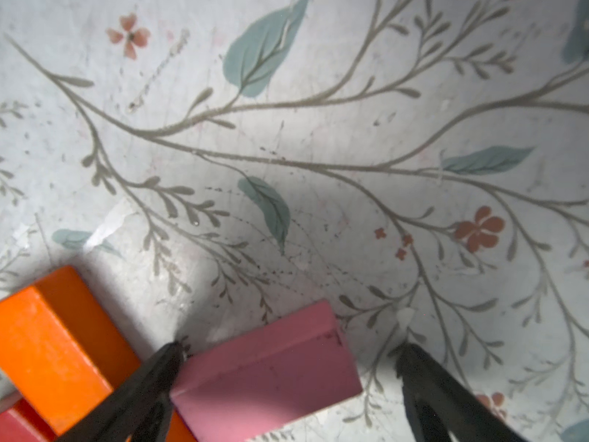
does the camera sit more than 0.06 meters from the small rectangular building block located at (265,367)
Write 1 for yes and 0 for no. 1
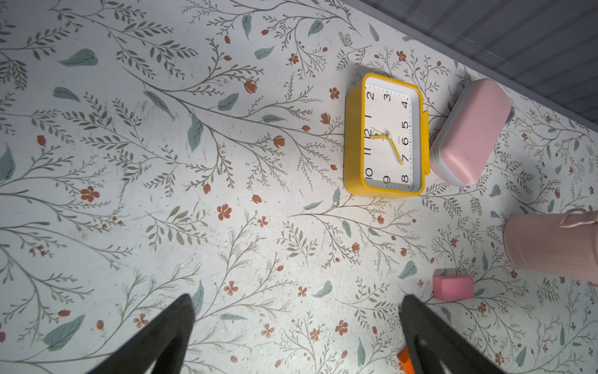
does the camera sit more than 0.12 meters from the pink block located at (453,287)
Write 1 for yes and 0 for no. 1
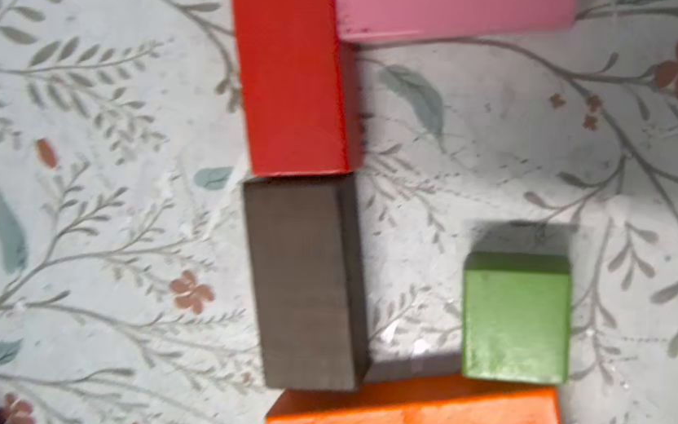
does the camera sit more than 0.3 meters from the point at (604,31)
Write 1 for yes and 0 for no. 0
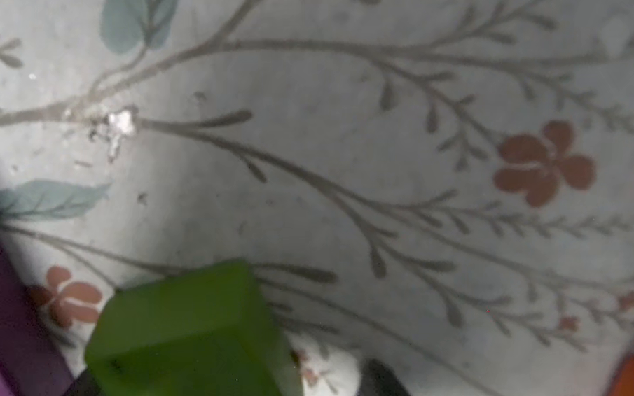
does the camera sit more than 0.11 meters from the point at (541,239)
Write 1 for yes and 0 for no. 0
